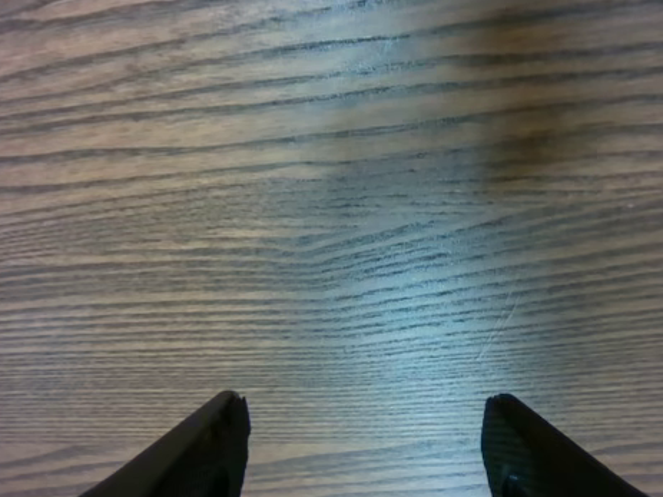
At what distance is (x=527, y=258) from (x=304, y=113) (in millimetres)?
73

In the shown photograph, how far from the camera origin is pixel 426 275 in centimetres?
13.8

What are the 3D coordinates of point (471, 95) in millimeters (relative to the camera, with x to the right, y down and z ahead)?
(34, -37, 111)

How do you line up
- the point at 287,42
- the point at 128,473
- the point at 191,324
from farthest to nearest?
the point at 191,324 > the point at 287,42 > the point at 128,473

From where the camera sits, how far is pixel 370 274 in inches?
5.58

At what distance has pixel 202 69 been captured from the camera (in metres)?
0.122

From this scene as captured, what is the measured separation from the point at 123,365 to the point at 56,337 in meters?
0.028

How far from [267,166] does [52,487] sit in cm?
21.8

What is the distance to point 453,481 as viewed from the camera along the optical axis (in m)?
0.180

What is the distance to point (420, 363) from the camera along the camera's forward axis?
0.154 metres

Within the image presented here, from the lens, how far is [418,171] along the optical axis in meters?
0.123

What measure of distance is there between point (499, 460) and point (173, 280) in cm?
11.6

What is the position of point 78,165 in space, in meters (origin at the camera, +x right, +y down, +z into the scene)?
(-0.076, -0.025, 0.145)

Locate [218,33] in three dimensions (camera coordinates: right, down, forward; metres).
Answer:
(-0.028, -0.053, 0.117)

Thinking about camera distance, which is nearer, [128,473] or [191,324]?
[128,473]

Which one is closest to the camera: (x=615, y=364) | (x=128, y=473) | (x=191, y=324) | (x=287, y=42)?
(x=128, y=473)

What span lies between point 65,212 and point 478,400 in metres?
0.151

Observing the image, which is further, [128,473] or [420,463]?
[420,463]

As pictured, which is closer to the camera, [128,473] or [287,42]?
[128,473]

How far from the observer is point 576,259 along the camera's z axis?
125 mm

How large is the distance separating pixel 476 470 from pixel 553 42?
15.1 cm

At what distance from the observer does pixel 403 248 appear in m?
0.135

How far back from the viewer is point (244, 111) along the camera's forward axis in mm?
125
